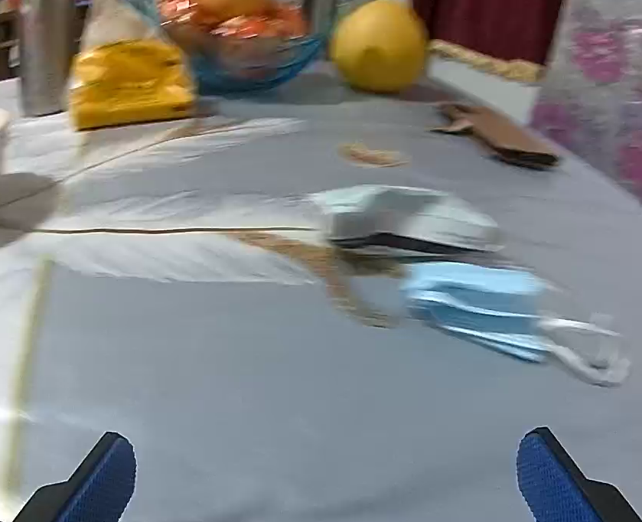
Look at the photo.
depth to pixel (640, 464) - 6.6 inches.
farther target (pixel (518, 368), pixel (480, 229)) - Pixel (480, 229).
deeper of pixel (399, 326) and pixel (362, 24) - Pixel (362, 24).
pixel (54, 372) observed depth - 6.9 inches.
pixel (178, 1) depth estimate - 18.4 inches.
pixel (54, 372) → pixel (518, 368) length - 8.5 inches.
